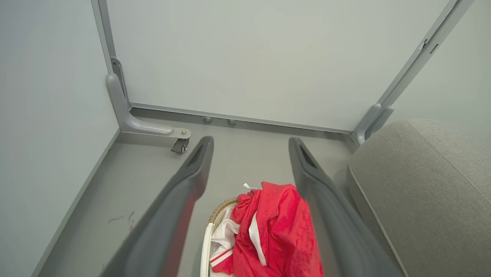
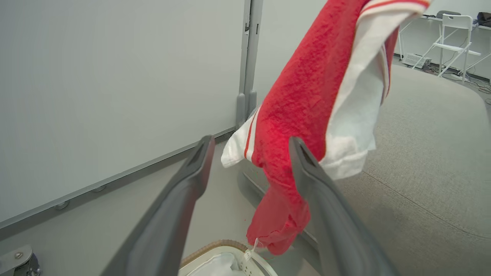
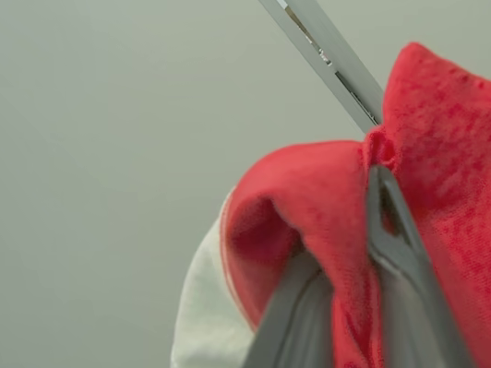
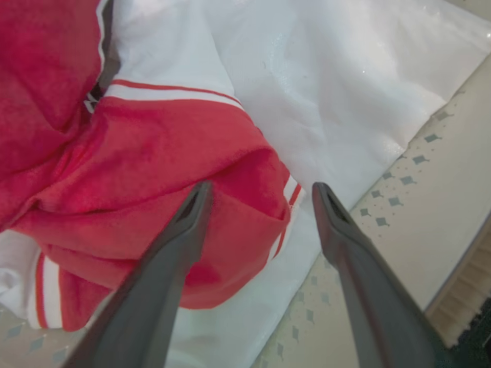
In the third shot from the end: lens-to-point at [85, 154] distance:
49.8 cm
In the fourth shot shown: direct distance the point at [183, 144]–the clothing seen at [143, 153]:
1.9 cm
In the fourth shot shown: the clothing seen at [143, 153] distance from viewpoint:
11.5 cm
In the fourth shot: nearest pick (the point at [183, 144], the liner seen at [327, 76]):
the point at [183, 144]
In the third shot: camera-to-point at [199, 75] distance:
59.5 cm
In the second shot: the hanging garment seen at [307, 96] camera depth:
15.0 cm
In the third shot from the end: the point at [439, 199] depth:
28.8 cm
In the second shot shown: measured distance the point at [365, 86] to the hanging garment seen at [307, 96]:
4.2 cm
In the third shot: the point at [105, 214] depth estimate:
52.3 cm
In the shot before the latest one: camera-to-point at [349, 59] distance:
70.2 cm
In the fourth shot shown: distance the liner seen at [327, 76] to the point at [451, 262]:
11.3 cm
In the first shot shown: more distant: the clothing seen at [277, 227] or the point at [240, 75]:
the point at [240, 75]
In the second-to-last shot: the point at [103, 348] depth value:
50.3 cm
